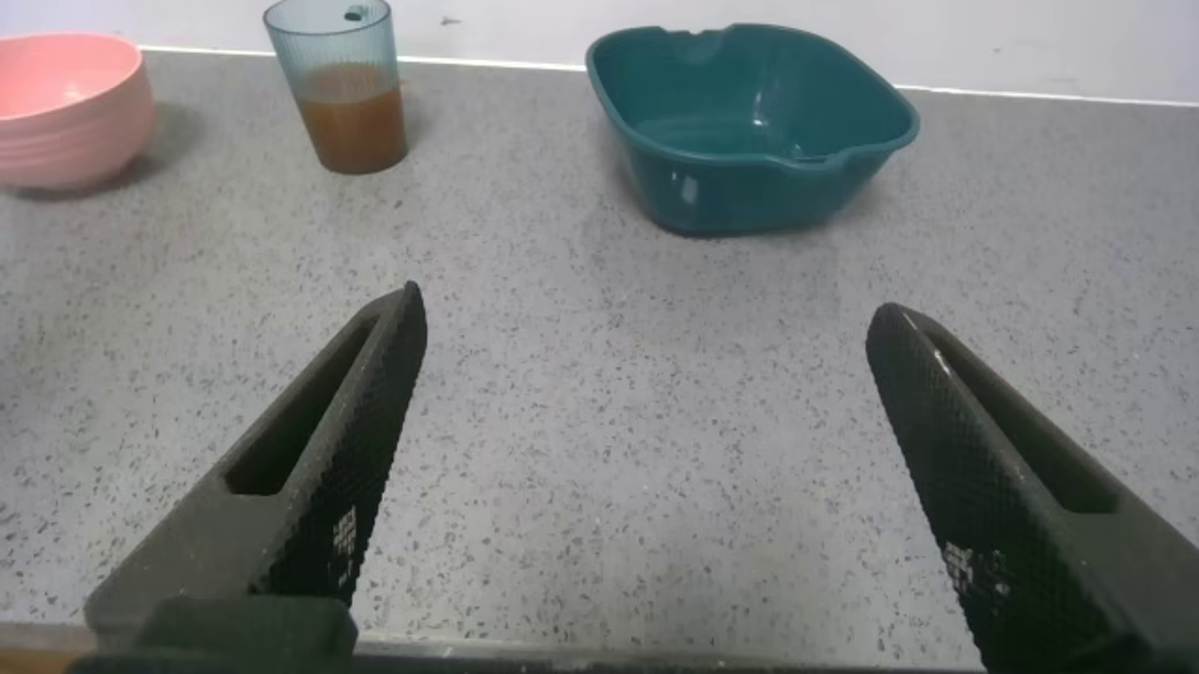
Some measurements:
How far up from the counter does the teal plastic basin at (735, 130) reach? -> 8.0 cm
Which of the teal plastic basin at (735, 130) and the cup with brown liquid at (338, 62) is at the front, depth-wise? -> The cup with brown liquid
